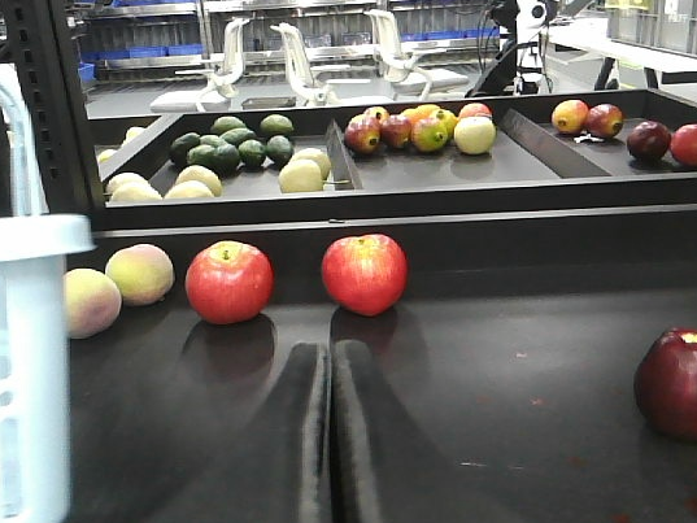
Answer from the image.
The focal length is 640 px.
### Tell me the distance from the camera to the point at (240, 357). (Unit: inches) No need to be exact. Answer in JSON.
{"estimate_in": 27}

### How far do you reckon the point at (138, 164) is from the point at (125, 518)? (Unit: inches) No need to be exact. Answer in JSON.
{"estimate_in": 34}

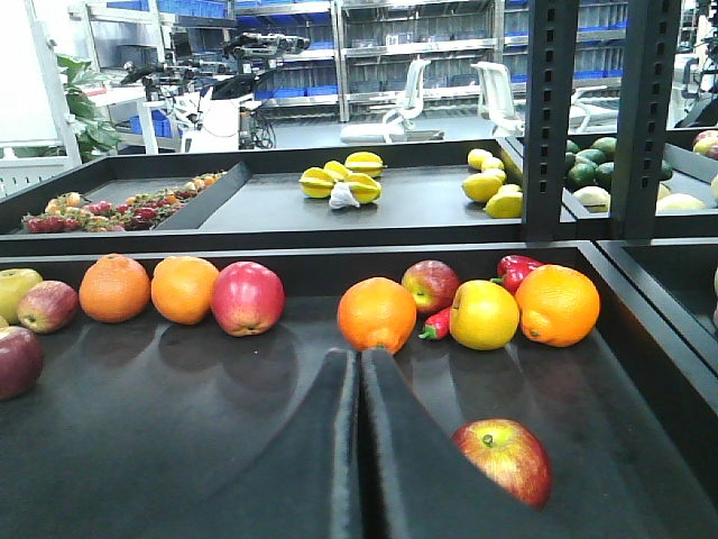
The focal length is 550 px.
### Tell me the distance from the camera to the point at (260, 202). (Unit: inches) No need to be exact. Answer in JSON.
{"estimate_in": 53}

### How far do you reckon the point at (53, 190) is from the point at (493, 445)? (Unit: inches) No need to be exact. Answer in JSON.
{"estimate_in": 53}

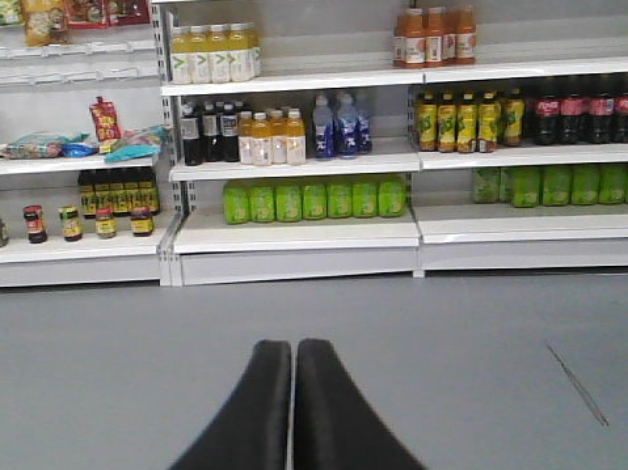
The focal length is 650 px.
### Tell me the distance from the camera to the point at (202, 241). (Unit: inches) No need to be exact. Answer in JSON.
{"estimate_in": 93}

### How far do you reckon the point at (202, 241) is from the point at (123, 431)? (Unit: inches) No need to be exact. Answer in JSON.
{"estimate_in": 35}

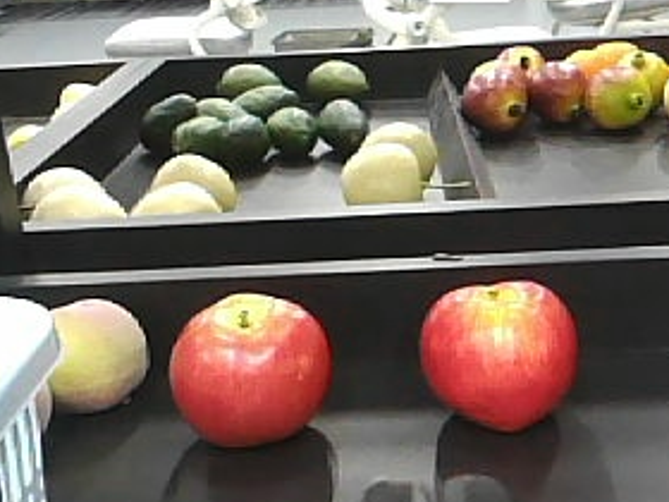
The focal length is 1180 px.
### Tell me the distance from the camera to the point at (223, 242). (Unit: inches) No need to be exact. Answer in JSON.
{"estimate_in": 37}

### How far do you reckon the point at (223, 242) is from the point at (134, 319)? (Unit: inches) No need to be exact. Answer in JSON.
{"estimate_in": 5}

